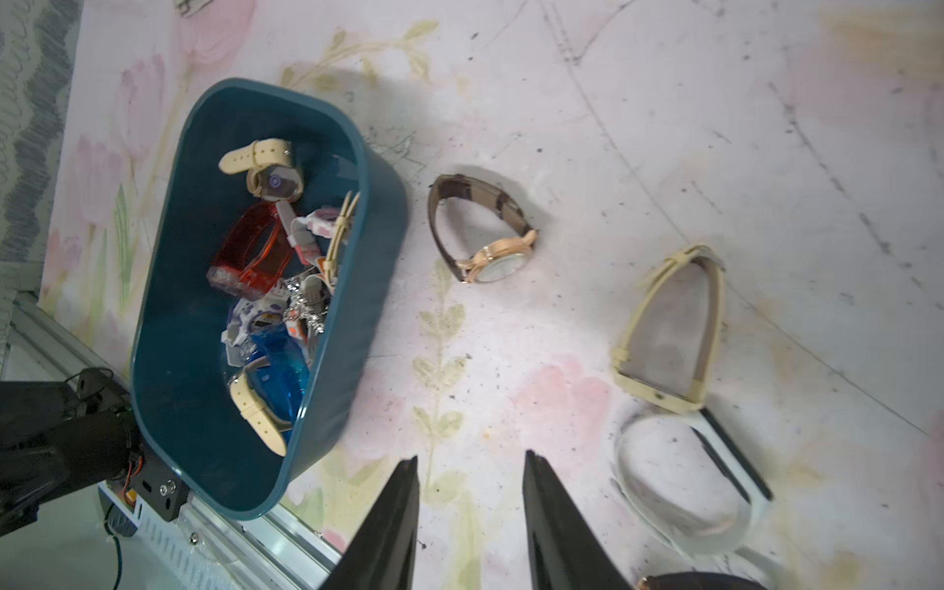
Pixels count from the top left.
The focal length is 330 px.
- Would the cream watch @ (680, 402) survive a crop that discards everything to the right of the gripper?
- No.
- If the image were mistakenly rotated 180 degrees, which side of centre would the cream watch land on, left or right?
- Left.
